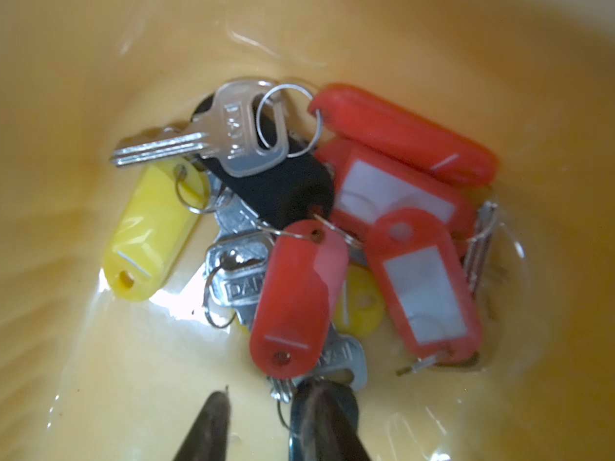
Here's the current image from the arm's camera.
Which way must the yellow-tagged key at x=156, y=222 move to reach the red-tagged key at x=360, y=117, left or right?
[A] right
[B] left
[A] right
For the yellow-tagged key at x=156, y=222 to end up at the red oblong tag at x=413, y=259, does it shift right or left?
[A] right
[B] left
[A] right
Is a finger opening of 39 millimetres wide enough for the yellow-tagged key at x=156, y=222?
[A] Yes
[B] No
[A] Yes
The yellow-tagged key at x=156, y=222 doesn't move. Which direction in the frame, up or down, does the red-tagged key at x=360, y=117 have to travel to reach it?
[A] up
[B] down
[B] down
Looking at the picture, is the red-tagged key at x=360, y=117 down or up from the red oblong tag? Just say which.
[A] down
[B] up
[B] up
